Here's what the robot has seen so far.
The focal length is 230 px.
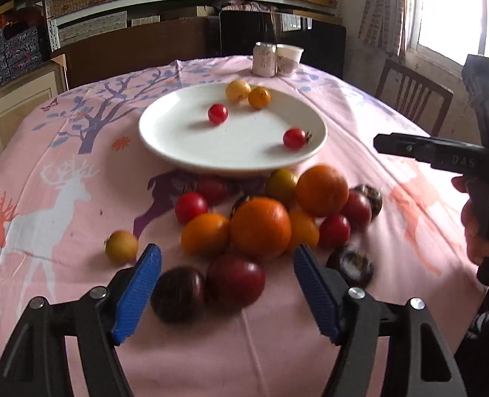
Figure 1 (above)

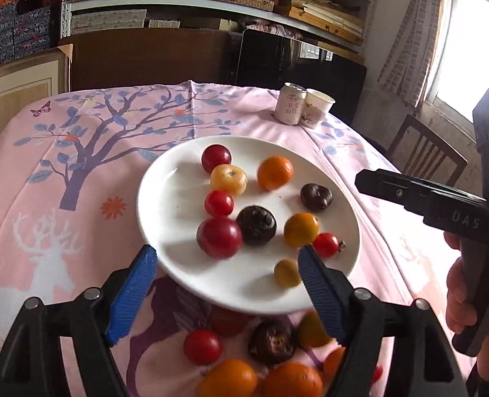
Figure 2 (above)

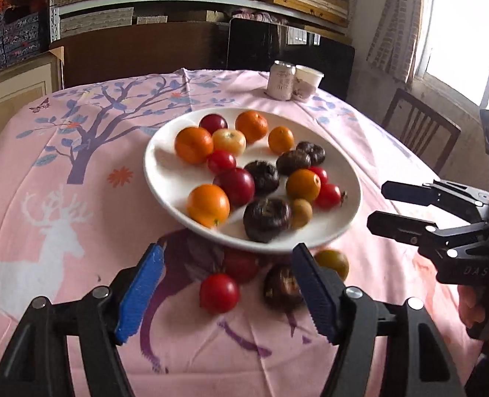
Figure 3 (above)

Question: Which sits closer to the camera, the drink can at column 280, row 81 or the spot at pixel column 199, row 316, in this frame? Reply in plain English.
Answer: The spot at pixel column 199, row 316, by the look of it.

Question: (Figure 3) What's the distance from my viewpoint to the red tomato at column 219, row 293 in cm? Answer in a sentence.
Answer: It's about 14.9 cm away.

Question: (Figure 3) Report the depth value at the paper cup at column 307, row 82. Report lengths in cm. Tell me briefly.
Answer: Roughly 49.4 cm.

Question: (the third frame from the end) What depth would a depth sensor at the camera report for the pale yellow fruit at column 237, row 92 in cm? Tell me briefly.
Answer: Around 35.9 cm.

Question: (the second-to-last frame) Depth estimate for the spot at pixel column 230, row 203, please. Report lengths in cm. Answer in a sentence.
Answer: Its depth is about 24.2 cm.

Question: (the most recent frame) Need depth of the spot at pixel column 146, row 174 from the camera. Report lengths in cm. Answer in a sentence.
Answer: Its depth is about 20.1 cm.

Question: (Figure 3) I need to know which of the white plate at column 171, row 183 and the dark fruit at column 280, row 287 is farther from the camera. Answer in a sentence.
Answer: The white plate is the more distant one.

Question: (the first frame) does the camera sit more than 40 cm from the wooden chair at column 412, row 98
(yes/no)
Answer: yes

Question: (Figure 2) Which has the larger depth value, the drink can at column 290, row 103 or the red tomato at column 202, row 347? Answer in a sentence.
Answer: The drink can is further.

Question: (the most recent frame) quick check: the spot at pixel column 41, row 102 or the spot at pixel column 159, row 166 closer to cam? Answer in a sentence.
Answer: Pretty sure it's the spot at pixel column 159, row 166.

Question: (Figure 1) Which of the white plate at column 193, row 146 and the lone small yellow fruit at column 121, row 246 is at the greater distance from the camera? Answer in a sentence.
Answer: The white plate is the more distant one.

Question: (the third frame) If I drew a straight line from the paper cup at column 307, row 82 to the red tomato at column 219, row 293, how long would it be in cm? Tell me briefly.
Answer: About 52.1 cm apart.

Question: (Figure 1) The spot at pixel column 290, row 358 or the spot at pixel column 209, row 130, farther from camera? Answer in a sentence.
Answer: The spot at pixel column 209, row 130, it's more distant.

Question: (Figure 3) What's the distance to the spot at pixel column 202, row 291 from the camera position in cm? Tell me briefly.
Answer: Looks like 15.1 cm.

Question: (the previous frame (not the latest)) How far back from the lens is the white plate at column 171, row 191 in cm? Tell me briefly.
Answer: 25.6 cm.

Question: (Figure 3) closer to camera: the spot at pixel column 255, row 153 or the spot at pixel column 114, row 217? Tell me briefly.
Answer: The spot at pixel column 114, row 217.

